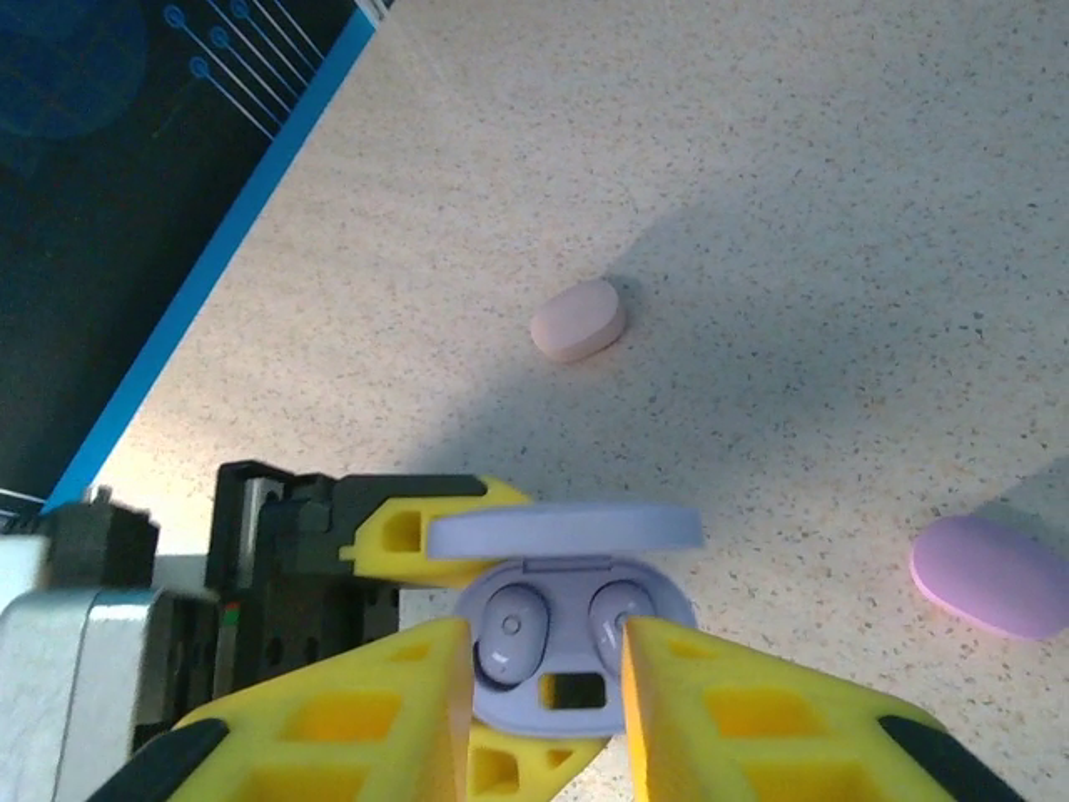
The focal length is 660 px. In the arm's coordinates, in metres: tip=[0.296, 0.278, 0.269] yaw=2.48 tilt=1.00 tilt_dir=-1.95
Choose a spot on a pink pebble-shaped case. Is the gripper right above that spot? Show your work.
Pink pebble-shaped case: at (974, 567)
Spot straight below the gripper: (765, 714)
Gap right in the image: about 0.095 m
Gap up in the image: about 0.052 m
Image right, in the arm's axes = (cos(yaw), sin(yaw)) = (cos(2.48), sin(2.48)) = (-0.789, 0.614)
Image up, in the arm's axes = (-sin(yaw), cos(yaw)) = (-0.614, -0.789)
Move = gap right * image right + gap up * image up = 0.095 * (-0.789, 0.614) + 0.052 * (-0.614, -0.789) = (-0.107, 0.017) m
Target = tip + move = (0.296, 0.278) + (-0.107, 0.017) = (0.189, 0.295) m
Distance to move = sqrt((-0.107)^2 + 0.017^2) = 0.108 m
Lined up (within 0.02 m)? 0.108 >= 0.02, so no
